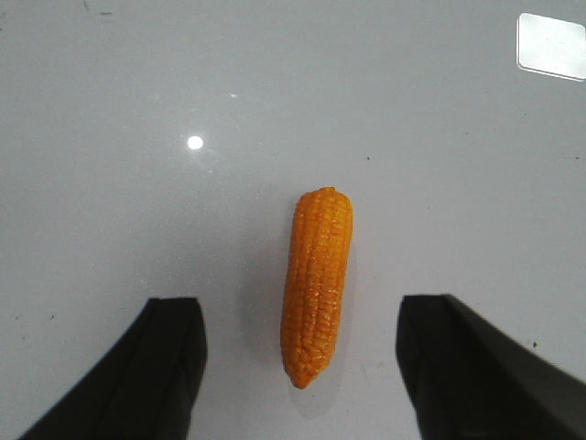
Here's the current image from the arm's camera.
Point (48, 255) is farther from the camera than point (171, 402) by 25.0 cm.
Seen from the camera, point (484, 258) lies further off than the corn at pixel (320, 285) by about 6.0 cm.
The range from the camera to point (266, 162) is 37.6 cm.
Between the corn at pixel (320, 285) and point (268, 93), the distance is 19.2 cm.
